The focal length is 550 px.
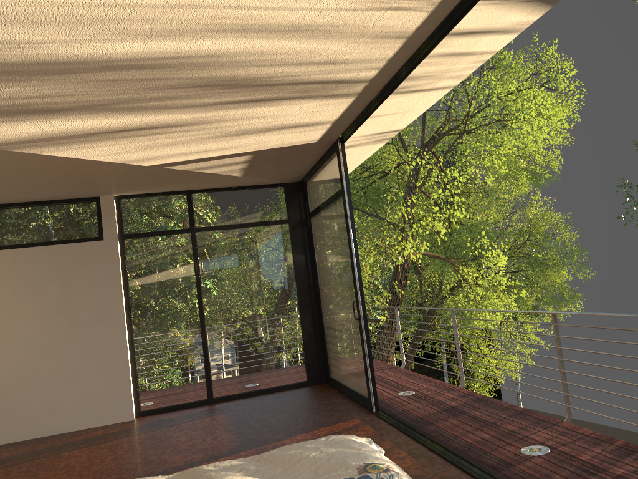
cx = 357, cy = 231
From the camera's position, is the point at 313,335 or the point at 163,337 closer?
the point at 163,337

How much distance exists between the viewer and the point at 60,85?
241 cm

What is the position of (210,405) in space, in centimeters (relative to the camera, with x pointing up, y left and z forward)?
(-197, 166, 624)

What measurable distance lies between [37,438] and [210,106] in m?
4.49

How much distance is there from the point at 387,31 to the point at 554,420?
291 centimetres

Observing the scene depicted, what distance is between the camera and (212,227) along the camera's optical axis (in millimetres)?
6528

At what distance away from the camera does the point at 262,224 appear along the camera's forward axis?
6698 mm

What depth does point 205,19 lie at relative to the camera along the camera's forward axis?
86.0 inches

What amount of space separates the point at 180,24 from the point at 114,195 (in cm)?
458

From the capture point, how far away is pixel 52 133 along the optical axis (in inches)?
115

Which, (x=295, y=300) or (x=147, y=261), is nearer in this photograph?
(x=147, y=261)

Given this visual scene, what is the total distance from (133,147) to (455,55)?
7.19 ft

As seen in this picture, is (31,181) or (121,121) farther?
(31,181)

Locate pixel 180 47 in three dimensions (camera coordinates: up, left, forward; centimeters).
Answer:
(79, 76, 237)

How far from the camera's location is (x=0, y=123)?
262cm

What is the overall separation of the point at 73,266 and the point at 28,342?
89 centimetres

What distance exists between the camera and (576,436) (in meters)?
3.55

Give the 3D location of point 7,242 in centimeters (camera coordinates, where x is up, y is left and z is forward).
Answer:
(-12, 375, 589)

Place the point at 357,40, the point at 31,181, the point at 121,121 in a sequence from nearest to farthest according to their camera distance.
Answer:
1. the point at 357,40
2. the point at 121,121
3. the point at 31,181

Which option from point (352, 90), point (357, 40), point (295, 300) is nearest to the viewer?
point (357, 40)

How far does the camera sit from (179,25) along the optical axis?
7.14ft

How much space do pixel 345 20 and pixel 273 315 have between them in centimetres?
461

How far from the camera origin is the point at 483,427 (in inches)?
158
